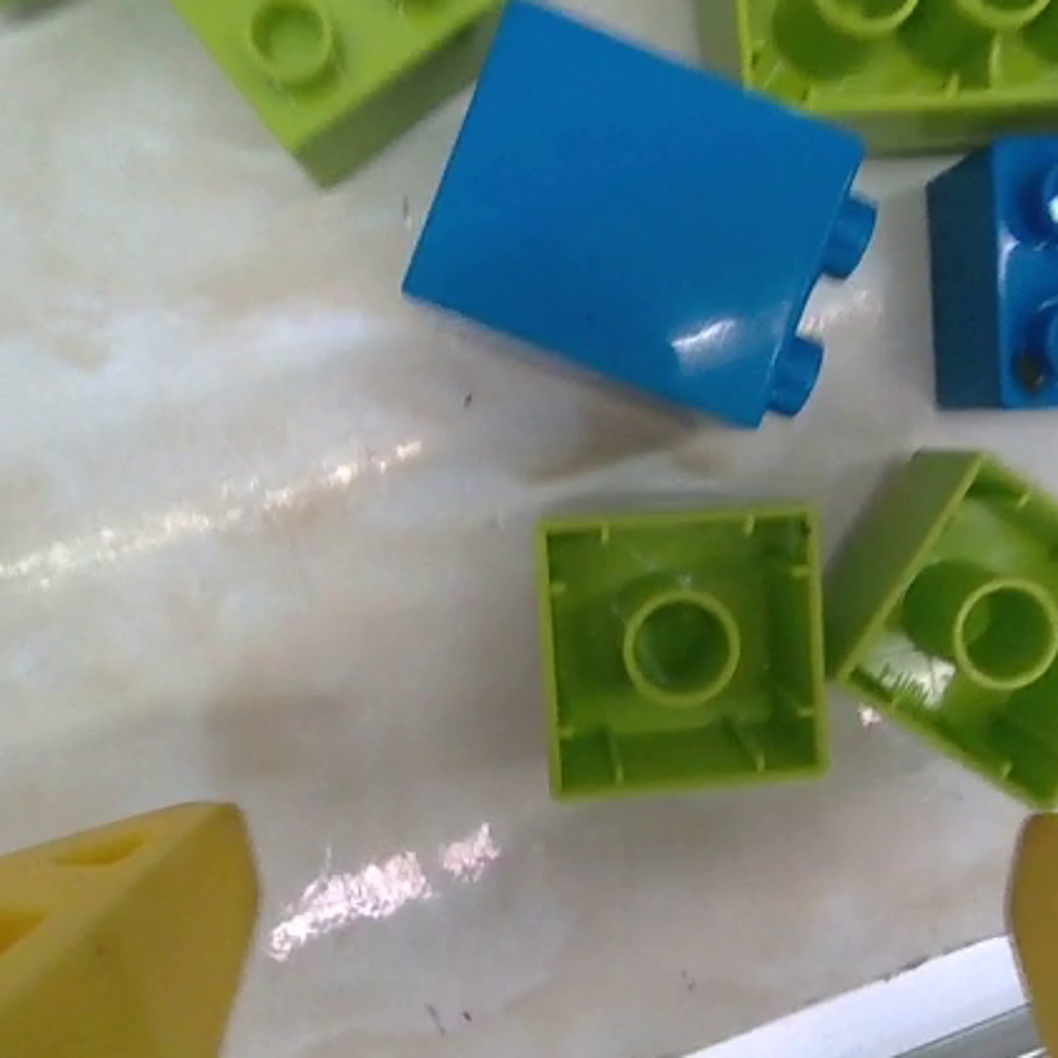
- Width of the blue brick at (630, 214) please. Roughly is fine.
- It's about 38mm across.
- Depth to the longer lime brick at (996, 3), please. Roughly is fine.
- 117mm or so.
